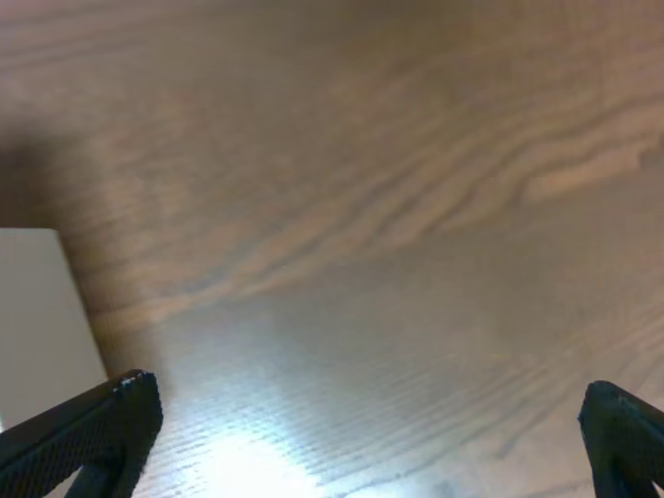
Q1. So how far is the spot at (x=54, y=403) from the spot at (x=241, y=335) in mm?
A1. About 114 mm.

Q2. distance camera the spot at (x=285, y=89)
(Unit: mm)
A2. About 322 mm.

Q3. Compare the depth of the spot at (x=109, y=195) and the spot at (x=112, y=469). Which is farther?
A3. The spot at (x=109, y=195).

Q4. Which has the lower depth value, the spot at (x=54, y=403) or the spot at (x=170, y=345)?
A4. The spot at (x=54, y=403).

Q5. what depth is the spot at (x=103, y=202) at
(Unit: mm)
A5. About 321 mm.

